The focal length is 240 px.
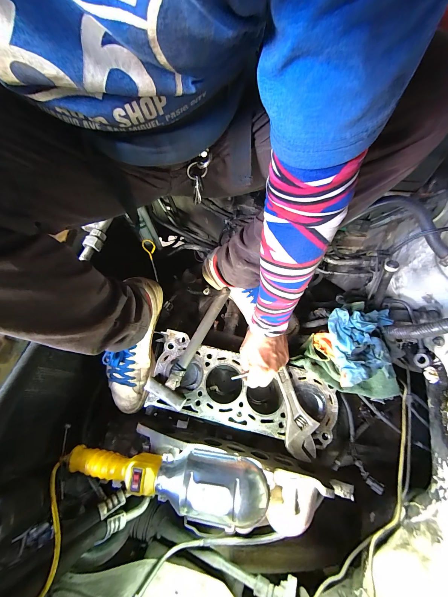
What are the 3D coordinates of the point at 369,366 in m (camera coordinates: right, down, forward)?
(0.251, 0.118, 0.417)

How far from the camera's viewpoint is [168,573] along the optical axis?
0.439m

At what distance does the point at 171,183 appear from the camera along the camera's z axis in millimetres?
377

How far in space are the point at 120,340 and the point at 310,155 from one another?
376 mm

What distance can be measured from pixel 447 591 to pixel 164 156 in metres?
0.688

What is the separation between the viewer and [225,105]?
297 mm

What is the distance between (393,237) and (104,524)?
2.555ft

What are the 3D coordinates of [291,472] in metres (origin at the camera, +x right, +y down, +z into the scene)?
(0.108, 0.278, 0.386)

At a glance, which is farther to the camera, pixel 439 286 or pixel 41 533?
pixel 439 286

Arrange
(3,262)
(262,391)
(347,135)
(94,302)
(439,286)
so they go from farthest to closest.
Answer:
(262,391) → (439,286) → (94,302) → (3,262) → (347,135)

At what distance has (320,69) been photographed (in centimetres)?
14.6

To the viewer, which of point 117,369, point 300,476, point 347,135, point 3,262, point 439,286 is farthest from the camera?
point 117,369

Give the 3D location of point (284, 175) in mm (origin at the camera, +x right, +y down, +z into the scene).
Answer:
(54, -110, 217)

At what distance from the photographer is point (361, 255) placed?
23.66 inches

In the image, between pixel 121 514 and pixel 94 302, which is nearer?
pixel 94 302

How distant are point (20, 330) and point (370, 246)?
724mm

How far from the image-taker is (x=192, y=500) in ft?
1.070

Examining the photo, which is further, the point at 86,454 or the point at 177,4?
the point at 86,454

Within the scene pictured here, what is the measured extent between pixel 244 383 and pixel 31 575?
0.376 m

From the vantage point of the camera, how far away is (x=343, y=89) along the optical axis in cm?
15.0

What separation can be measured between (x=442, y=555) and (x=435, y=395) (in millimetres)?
223

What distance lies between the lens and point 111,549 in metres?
0.409

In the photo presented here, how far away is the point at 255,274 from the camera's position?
1.607 feet
